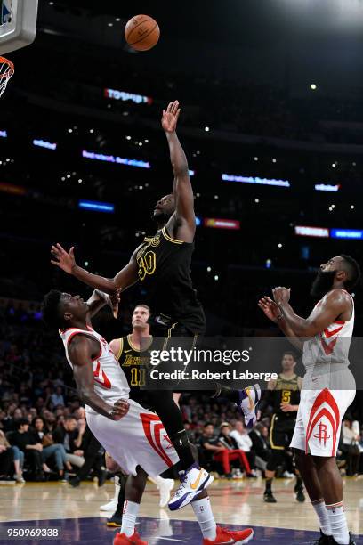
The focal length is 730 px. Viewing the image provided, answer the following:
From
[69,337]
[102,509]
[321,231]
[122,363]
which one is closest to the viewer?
[69,337]

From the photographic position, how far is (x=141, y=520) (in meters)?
8.84

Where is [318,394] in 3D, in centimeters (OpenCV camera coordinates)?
(118, 105, 633)

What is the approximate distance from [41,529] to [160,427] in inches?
81.6

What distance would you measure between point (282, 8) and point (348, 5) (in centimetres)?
280

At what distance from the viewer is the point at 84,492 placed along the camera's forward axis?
12594 millimetres

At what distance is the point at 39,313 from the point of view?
3131 centimetres

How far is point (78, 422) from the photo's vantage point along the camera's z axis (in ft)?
52.6

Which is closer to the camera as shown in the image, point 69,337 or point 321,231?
point 69,337

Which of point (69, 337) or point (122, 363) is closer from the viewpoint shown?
point (69, 337)

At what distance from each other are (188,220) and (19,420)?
375 inches

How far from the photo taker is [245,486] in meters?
15.4

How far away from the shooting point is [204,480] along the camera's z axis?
608 centimetres

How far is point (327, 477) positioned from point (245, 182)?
33607mm

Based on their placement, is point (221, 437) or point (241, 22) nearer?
point (221, 437)

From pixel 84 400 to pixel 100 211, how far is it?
31679 millimetres

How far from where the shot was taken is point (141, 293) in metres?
33.4

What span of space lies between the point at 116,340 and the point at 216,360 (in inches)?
58.4

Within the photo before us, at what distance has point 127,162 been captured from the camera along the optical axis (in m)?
36.8

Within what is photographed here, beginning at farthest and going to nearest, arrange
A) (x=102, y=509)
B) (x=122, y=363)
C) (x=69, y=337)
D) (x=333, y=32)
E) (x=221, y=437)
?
(x=333, y=32) > (x=221, y=437) > (x=102, y=509) > (x=122, y=363) > (x=69, y=337)

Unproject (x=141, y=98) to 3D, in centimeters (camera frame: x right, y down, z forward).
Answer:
(-199, -855, 3591)

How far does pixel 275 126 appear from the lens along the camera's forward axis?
37594 mm

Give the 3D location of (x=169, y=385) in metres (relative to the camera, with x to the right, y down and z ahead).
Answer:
(-0.10, 0.97, 6.32)
